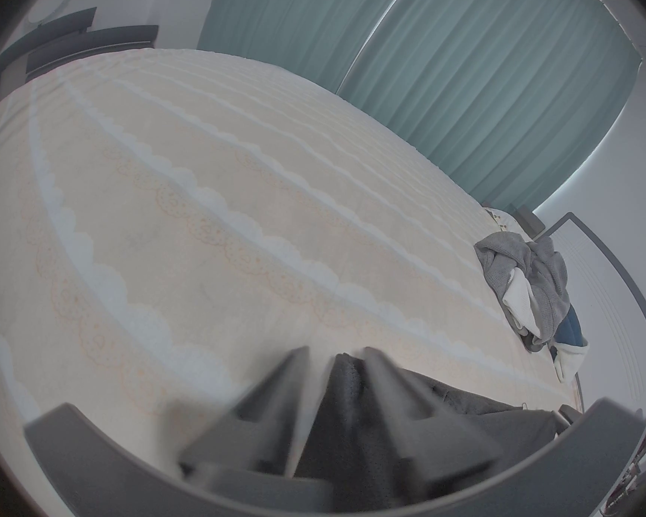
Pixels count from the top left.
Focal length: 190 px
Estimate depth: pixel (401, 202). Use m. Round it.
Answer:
around 0.25 m
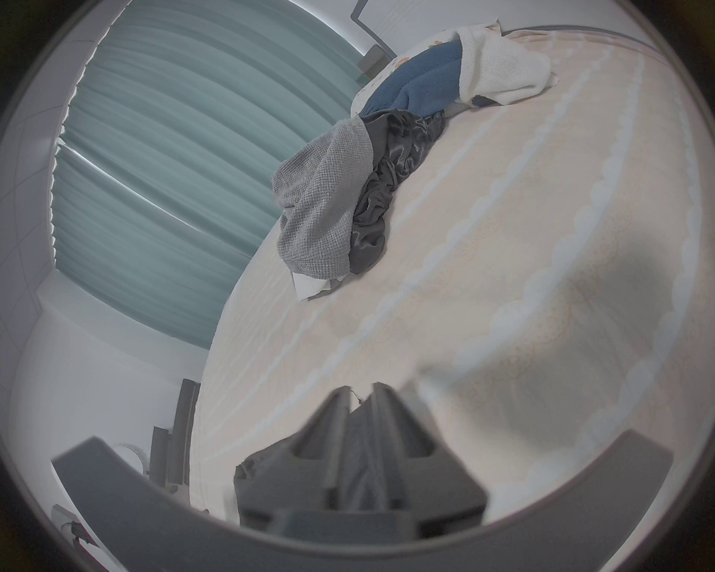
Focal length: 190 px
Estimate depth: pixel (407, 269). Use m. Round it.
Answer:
around 0.17 m
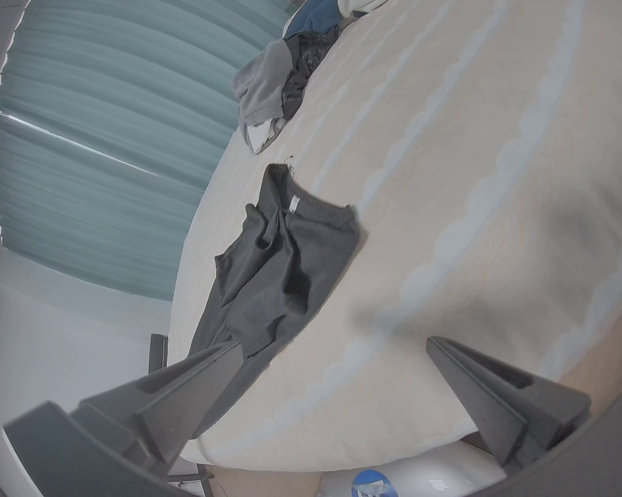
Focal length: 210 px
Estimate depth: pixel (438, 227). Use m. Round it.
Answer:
around 0.10 m
